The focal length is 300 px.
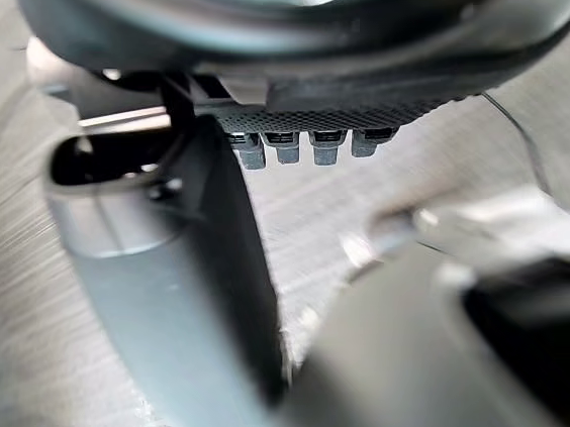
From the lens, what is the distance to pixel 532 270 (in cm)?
14.1

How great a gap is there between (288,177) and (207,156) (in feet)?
2.02

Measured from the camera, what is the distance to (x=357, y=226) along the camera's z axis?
2.031 ft

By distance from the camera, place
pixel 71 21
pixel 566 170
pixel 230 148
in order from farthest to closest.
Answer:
pixel 566 170 → pixel 230 148 → pixel 71 21

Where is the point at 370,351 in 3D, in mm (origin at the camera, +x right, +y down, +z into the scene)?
(22, 36, 78)

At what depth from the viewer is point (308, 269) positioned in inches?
25.84

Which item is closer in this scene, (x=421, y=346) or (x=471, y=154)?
(x=421, y=346)

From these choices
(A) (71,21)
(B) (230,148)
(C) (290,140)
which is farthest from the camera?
(C) (290,140)

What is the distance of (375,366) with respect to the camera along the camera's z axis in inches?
2.95

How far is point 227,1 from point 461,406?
0.09m

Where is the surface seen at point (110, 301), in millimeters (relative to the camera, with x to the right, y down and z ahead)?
(-29, 15, 52)

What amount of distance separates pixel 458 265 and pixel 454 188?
53.2 centimetres

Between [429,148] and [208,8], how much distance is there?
613mm

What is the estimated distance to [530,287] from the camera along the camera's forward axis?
5.18 inches

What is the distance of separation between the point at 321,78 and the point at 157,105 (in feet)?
0.09

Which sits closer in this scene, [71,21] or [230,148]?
[71,21]

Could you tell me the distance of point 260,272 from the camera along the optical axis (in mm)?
67

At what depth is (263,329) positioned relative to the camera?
67mm

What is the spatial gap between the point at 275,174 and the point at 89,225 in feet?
2.09

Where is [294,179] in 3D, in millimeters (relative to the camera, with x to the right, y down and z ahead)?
(22, -74, 663)

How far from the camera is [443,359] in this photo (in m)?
0.07

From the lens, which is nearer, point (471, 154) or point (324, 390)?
point (324, 390)

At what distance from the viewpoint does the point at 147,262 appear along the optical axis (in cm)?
5.0
